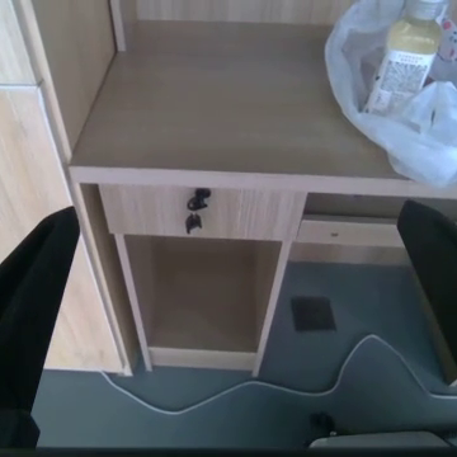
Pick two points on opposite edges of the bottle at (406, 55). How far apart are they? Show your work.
Real span ≈ 5.3 cm
Edge pixels: (386, 49), (431, 63)
Span in the image = √((431 - 386)² + (63 - 49)²) = 47 px
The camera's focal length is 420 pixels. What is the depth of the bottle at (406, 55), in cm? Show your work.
Depth = focal length × real span / span in the image = 420 × 5.3 / 47 = 47.4 cm
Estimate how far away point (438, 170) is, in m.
0.475
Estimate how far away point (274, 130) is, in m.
0.562
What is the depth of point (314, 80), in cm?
64.4
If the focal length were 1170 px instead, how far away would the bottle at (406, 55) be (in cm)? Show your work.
Depth = focal length × real span / span in the image = 1170 × 5.3 / 47 = 131.9 cm
